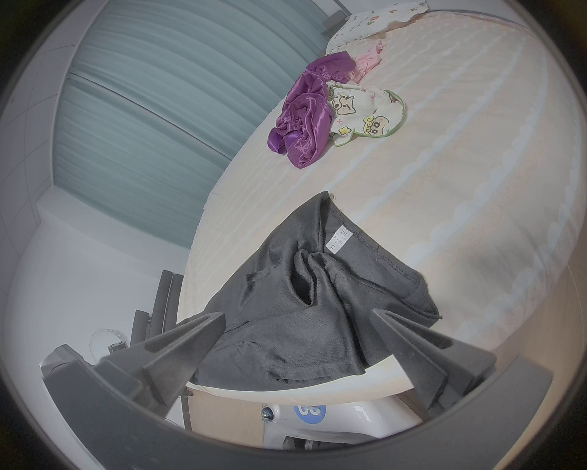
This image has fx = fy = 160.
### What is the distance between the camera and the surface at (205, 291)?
0.45 m

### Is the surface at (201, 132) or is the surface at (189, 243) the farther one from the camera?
the surface at (189, 243)

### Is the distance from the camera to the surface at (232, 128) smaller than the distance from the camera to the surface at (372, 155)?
nope

